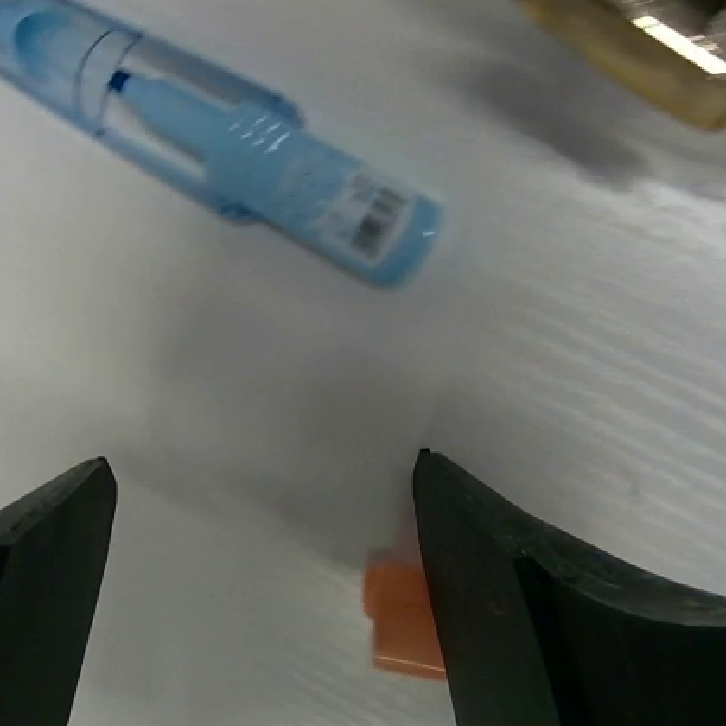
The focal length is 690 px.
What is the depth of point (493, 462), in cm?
14.5
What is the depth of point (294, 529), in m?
0.162
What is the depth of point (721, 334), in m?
0.128
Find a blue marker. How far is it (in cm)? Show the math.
Pixel: (206, 135)
Edges: (169, 184), (227, 70)
Span in pixels = √((227 − 169)² + (184 − 70)²) = 128 px
Real span ≈ 2.7 cm
Depth = focal length × real span ÷ span in pixels = 690 × 2.7 ÷ 128 = 14.6 cm
